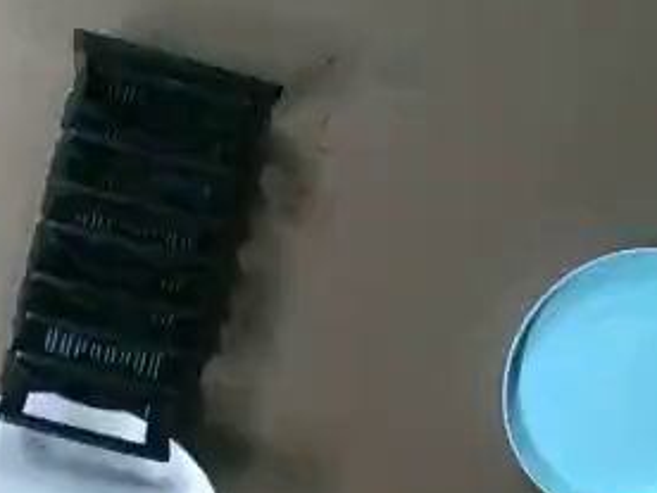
What's the 3D distance the surface at (629, 94) to the plate seen at (641, 387) (meters)?
Answer:
approx 0.193 m
What's the 3D distance the surface at (236, 460) to the surface at (363, 479) (meters)?
Answer:
approx 0.087 m
What's the 3D distance the surface at (527, 465) to the surface at (348, 291) (meters)?
Answer:
approx 0.168 m
What's the 3D distance the surface at (196, 144) to the surface at (520, 379) (meters)?
Answer:
approx 0.267 m
How far is the plate seen at (641, 387) from where the picture was taken (meters)?
Answer:
The camera is 0.656 m from the plate seen at (641, 387).
Does the surface at (236, 460) lie beyond 0.83 m of the camera? Return a boolean.
Answer:
false
